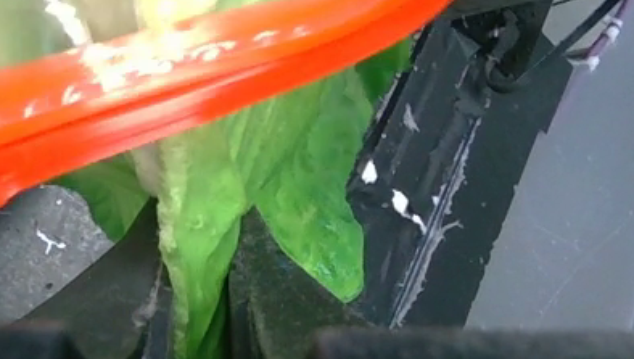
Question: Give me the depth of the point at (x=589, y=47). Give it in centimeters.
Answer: 57.0

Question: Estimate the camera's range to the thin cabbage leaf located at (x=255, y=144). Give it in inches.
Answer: 4.3

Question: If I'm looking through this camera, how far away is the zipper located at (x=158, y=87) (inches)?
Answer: 3.3

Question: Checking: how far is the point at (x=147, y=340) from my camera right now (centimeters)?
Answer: 7.2

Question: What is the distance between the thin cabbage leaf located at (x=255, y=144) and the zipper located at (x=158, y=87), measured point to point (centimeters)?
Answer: 2.7

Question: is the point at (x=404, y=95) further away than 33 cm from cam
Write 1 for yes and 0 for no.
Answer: 1

